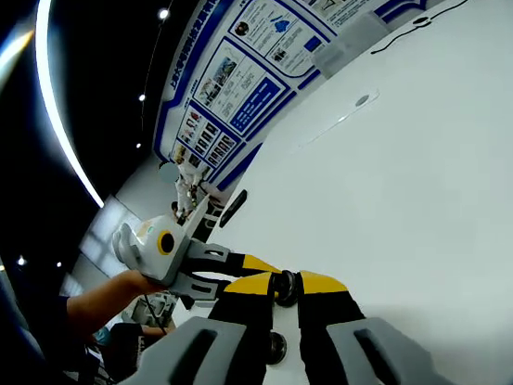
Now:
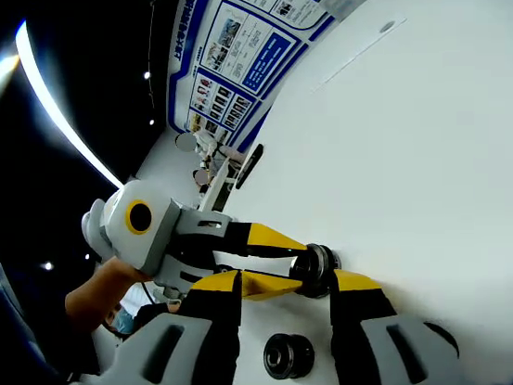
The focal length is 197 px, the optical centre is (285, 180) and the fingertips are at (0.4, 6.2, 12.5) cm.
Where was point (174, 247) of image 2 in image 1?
[185, 266]
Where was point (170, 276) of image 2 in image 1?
[182, 288]
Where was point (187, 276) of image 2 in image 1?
[198, 288]
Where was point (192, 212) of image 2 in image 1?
[199, 244]
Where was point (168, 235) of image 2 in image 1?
[181, 257]
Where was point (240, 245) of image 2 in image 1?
[236, 268]
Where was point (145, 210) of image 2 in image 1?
[170, 238]
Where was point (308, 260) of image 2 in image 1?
[283, 280]
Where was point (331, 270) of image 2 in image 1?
[299, 284]
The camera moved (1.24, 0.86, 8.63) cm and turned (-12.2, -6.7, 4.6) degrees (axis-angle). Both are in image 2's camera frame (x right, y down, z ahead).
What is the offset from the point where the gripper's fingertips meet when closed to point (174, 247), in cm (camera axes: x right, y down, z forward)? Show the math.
In image 1: (185, 266)
Lens distortion: significant, but it mostly cancels in the depth
Corrected for the turn = (185, 266) rotated by (12.2, 6.7, -4.6) degrees = (223, 223)
Parallax in x = 223 − 174 = 49 px
Pixels from centre = 223 − 285 = -62 px
Depth = (focal length × move right − pixels from centre × move ahead) ÷ parallax = (197 × 1.24 − (-62) × 8.63) ÷ 49 = (244.28 − (-535.06)) ÷ 49 = 779.34 ÷ 49 = 15.9 cm
Right of the camera ≈ -10.6 cm
Down from the camera ≈ 6.4 cm
From the fingertips = (right, down, depth) − fingertips = (-10.6, 6.4, 15.9) − (0.4, 6.2, 12.5) = (-11.0, 0.2, 3.4) cm
Would closing now pinch that exact spot? no
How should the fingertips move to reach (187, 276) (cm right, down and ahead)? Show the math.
In image 1: (198, 288)
Lens distortion: significant, but it mostly cancels in the depth
Corrected for the turn = (198, 288) rotated by (12.2, 6.7, -4.6) degrees = (237, 240)
Parallax in x = 237 − 187 = 50 px
Pixels from centre = 237 − 285 = -48 px
Depth = (focal length × move right − pixels from centre × move ahead) ÷ parallax = (197 × 1.24 − (-48) × 8.63) ÷ 50 = (244.28 − (-414.24)) ÷ 50 = 658.52 ÷ 50 = 13.2 cm
Right of the camera ≈ -8.0 cm
Down from the camera ≈ 7.8 cm
From the fingertips = (right, down, depth) − fingertips = (-8.0, 7.8, 13.2) − (0.4, 6.2, 12.5) = (-8.4, 1.6, 0.7) cm
Would closing now pinch that exact spot? no
